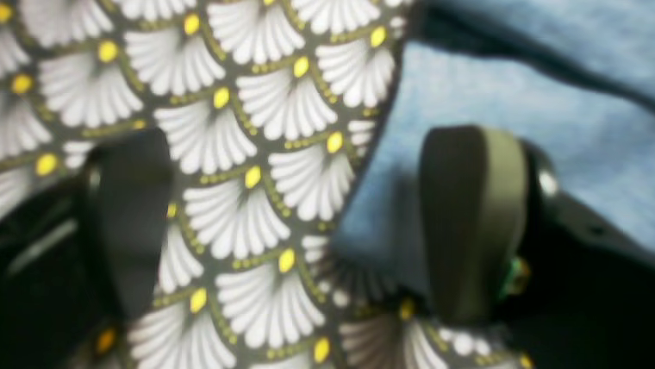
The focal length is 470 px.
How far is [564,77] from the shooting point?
0.521ft

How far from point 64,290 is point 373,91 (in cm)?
11.0

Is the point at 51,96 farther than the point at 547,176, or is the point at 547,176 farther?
the point at 51,96

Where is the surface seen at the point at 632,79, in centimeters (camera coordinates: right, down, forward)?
(9.7, -3.4, 15.5)

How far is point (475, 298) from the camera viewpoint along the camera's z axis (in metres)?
0.086

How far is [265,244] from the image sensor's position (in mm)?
141

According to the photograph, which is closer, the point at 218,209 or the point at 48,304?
the point at 48,304

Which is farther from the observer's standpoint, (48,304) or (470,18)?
(470,18)

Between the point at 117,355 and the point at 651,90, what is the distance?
0.602ft

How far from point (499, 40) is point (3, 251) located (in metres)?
0.151

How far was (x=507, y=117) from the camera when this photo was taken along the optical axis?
0.504ft

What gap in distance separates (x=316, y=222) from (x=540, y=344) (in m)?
0.075

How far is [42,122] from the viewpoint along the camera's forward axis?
0.141 meters

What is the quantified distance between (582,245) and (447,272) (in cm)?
2.5

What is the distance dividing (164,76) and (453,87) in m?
0.094

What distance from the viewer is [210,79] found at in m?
0.150

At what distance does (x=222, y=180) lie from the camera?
143 mm

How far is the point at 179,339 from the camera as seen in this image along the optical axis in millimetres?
133

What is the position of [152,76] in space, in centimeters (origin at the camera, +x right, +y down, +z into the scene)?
(-5.6, -3.5, 14.7)

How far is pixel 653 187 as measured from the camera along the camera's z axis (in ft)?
0.508

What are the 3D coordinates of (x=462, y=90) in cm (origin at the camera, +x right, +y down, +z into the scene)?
(4.3, -3.0, 15.5)
